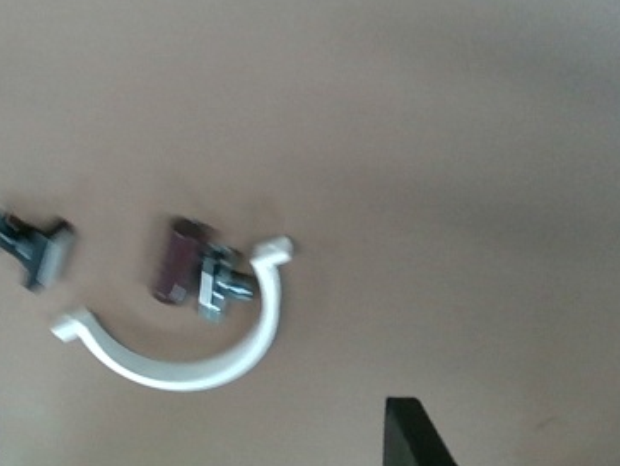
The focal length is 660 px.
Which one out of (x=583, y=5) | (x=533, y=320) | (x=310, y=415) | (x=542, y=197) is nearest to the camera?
(x=583, y=5)

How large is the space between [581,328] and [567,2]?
248 millimetres

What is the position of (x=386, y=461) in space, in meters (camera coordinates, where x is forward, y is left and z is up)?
(0.158, -0.017, -0.052)

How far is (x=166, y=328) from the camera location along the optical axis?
0.533m

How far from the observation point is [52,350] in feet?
1.773

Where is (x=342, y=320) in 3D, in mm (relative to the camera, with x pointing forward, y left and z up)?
(530, -24, -67)

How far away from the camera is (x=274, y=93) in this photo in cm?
44.8

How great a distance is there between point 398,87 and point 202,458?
366mm

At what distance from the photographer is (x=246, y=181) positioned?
477 mm

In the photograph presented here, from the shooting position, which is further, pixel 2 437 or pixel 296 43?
pixel 2 437

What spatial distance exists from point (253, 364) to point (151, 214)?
0.504 feet

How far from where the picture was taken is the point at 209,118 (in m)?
0.455

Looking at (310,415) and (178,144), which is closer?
(178,144)

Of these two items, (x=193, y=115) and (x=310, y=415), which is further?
(x=310, y=415)

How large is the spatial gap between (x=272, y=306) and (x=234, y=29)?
0.203 m

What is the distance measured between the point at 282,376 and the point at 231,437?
8.1cm

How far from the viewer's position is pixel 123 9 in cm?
41.9

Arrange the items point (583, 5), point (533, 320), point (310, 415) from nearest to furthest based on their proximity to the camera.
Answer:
point (583, 5) < point (533, 320) < point (310, 415)

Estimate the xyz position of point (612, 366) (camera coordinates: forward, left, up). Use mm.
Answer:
(554, -233, -102)

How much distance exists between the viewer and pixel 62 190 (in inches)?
18.74

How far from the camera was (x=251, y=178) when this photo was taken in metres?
0.475

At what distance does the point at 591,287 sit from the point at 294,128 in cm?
25.3

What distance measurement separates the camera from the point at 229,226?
49.2 cm
